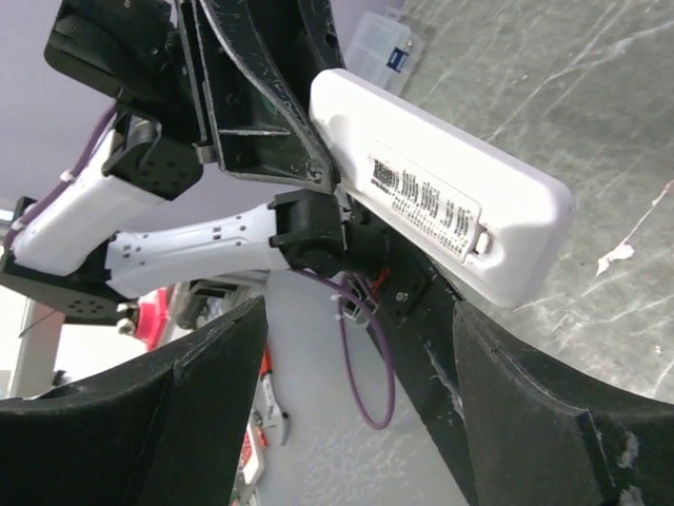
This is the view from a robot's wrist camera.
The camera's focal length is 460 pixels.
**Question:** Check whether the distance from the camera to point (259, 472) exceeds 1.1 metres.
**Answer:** No

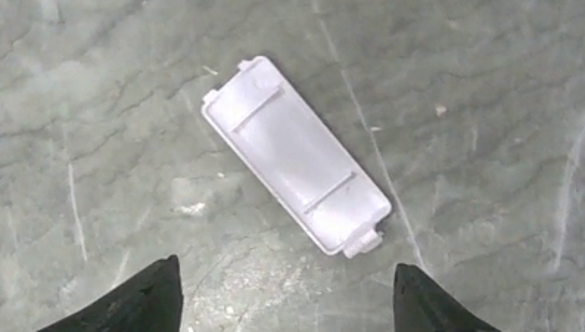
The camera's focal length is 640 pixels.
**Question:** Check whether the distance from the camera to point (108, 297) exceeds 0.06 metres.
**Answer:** Yes

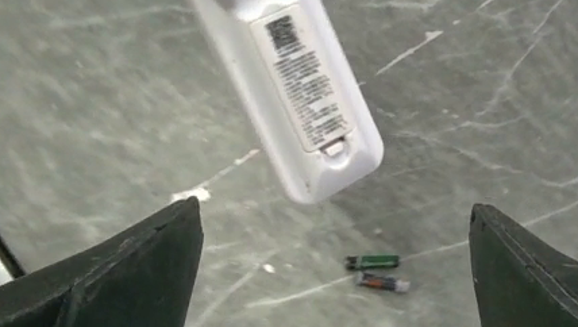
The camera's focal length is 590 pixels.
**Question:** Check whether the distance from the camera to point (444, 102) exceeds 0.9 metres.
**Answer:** No

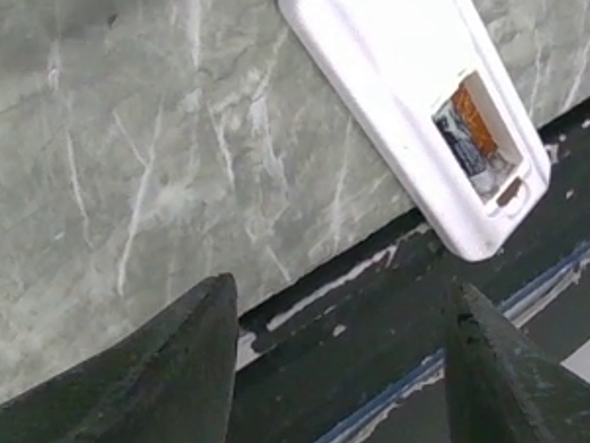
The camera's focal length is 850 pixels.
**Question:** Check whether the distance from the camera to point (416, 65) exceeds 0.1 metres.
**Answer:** Yes

